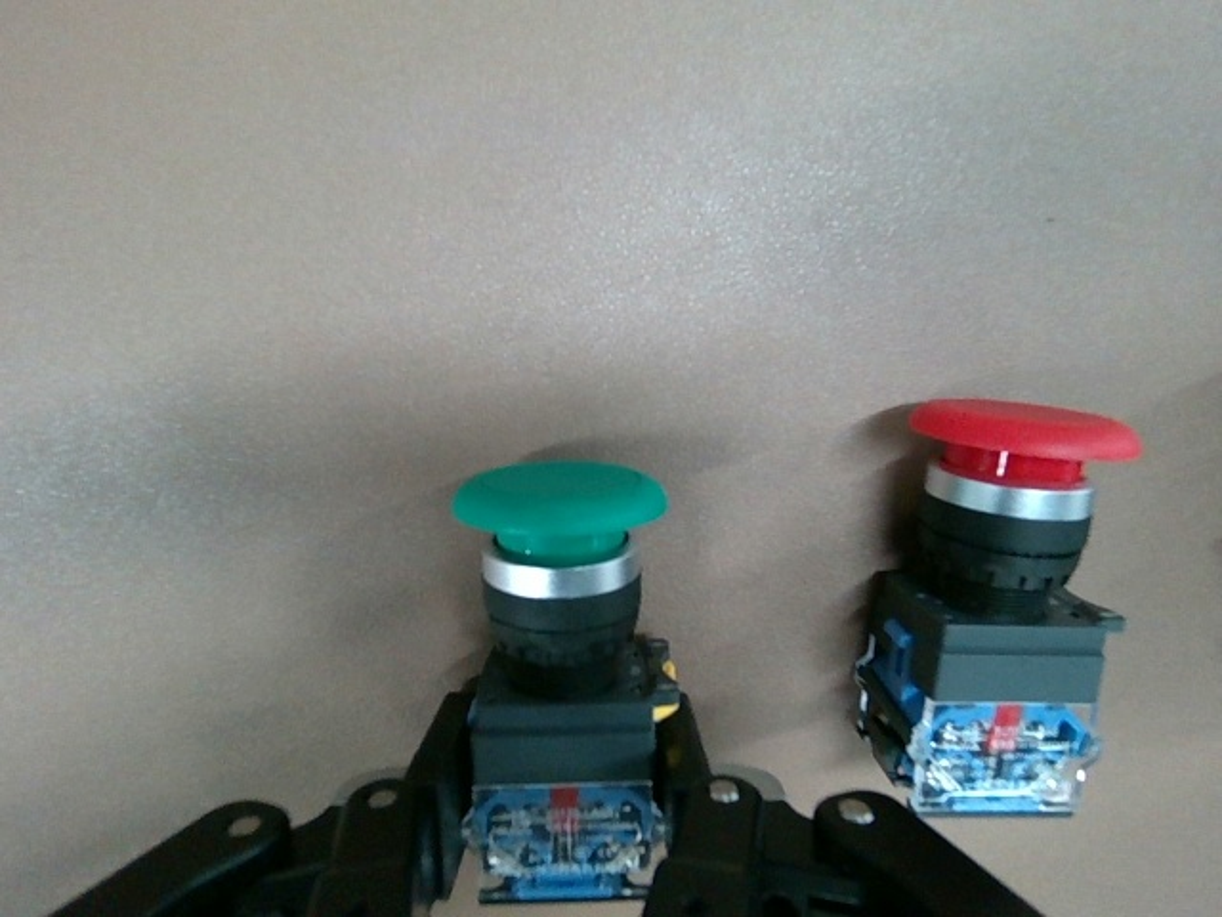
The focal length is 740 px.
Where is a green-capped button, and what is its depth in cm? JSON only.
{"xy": [554, 514], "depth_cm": 12.1}
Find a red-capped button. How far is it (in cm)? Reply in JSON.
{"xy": [1016, 444], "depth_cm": 12.1}
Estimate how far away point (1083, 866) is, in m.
0.17
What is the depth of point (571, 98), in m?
0.14
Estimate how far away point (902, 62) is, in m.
0.14
